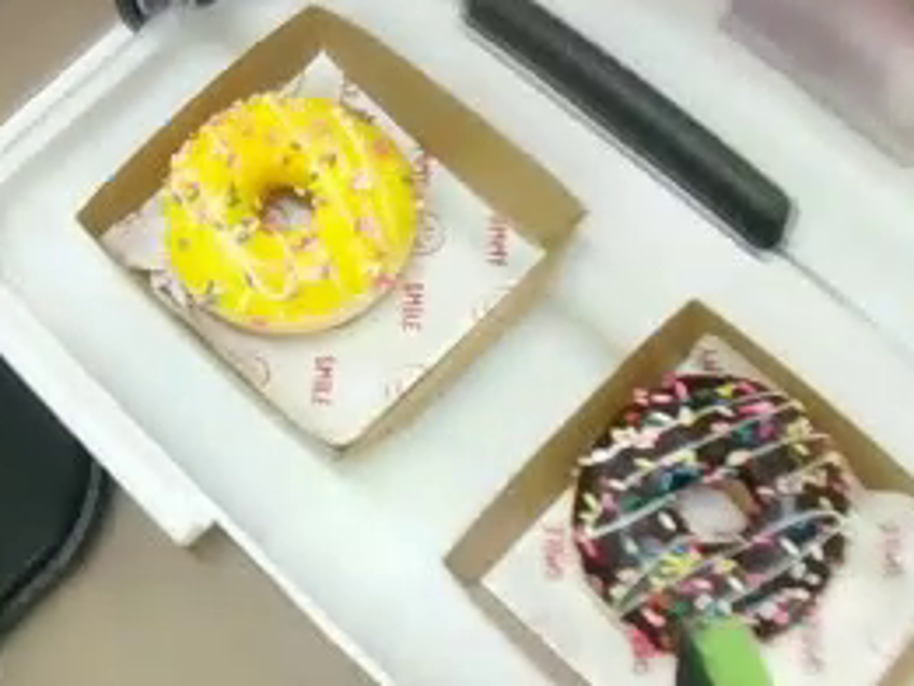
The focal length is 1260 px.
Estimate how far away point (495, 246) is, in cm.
46.8
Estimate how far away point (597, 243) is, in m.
0.466
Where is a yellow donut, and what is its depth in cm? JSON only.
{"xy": [288, 201], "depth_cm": 47.4}
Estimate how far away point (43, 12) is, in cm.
54.8
